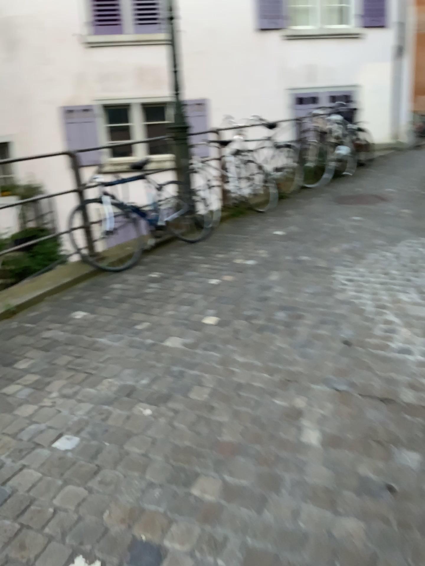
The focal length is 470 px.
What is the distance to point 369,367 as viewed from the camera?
2.33 metres

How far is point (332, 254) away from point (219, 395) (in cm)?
229

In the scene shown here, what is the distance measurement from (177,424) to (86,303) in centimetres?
168

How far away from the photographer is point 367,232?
4.64m

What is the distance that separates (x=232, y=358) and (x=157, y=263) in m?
1.93

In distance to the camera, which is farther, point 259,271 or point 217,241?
point 217,241

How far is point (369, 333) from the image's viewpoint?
2666 mm

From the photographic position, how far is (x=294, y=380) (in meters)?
2.28

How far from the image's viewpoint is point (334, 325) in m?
2.81

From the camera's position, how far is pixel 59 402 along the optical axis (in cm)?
221

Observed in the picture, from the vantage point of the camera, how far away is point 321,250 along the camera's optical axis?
4.25 meters

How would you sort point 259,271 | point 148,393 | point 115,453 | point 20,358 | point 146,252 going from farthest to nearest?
1. point 146,252
2. point 259,271
3. point 20,358
4. point 148,393
5. point 115,453

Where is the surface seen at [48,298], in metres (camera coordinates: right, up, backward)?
(-1.22, -0.16, -3.56)

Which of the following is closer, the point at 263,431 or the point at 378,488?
the point at 378,488

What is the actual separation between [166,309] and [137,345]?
53 centimetres

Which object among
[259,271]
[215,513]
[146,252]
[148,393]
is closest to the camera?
[215,513]

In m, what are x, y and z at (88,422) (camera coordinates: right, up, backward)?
(-0.53, -0.63, -2.05)

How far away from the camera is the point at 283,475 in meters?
1.68

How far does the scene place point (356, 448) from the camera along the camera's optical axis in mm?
1781

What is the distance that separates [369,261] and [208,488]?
106 inches

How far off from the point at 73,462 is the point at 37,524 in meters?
0.29

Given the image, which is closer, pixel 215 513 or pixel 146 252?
pixel 215 513

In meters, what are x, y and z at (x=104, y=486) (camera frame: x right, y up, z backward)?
(-0.38, -0.75, -1.68)
